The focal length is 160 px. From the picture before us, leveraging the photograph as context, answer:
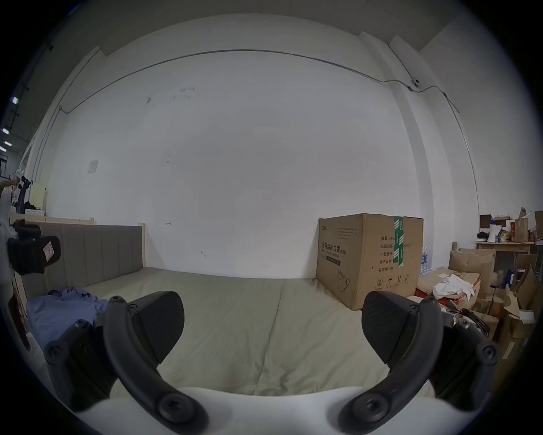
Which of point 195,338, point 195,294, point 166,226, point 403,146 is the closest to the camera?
point 195,338

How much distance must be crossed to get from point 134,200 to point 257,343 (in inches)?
60.06

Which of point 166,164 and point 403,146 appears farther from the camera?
point 403,146

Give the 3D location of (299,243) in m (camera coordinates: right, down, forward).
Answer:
(0.224, 0.206, 1.246)

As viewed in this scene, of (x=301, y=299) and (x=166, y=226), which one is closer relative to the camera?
(x=301, y=299)

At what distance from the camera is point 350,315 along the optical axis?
60.4 centimetres

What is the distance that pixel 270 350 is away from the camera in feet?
1.314

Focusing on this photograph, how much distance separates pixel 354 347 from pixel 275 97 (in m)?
1.877

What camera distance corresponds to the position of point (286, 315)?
63.7 cm

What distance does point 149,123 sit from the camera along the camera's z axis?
3.875 feet

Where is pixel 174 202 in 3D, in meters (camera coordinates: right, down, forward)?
(-0.801, -0.124, 1.174)

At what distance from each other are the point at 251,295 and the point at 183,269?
67.8cm

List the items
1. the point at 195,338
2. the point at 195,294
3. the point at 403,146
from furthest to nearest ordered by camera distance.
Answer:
the point at 403,146, the point at 195,294, the point at 195,338

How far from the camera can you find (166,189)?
1172 millimetres

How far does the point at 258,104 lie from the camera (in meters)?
1.278

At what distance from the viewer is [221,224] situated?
3.936 ft

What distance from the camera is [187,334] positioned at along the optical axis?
41.8 centimetres

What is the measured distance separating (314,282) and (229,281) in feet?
2.055

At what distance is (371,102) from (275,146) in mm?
1483

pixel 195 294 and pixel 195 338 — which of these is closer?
pixel 195 338

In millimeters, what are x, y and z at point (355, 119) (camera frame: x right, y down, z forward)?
(905, -1056, 1354)

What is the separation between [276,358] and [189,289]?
0.677 m

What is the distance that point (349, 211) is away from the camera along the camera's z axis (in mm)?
1295
